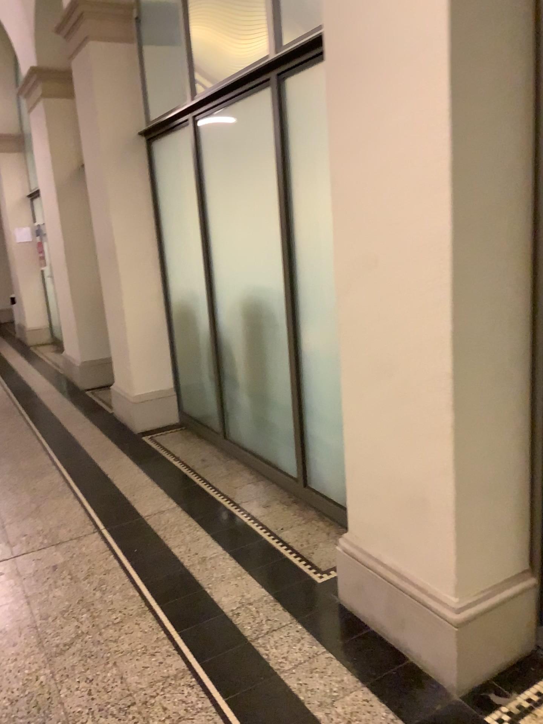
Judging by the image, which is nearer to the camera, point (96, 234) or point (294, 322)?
point (294, 322)

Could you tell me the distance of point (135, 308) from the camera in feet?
15.0

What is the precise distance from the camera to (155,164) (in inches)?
174

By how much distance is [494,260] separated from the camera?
5.75ft

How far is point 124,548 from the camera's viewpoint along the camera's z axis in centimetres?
288

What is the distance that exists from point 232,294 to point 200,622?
1.91 metres

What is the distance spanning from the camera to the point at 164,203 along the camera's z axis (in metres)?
4.43

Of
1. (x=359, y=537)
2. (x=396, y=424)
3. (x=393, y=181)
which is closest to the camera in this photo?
(x=393, y=181)

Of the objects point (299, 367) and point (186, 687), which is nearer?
point (186, 687)

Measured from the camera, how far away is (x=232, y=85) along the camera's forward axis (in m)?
3.11

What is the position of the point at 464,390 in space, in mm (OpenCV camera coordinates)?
(564, 106, 1754)

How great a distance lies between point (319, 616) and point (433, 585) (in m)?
0.55

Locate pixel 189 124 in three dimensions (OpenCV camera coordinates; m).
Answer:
(-0.50, -1.42, 3.71)

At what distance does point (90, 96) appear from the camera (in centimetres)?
419

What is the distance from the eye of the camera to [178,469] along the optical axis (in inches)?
151

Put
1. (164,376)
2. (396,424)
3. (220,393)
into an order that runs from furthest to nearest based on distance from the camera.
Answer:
(164,376), (220,393), (396,424)

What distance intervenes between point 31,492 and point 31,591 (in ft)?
3.78

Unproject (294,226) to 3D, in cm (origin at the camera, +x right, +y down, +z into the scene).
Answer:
(12, -62, 291)

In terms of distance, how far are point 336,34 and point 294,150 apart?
916 millimetres

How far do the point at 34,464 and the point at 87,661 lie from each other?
2216mm

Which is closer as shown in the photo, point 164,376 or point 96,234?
point 96,234

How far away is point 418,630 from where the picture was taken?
1959 millimetres

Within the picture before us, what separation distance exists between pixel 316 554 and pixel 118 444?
2.14 metres
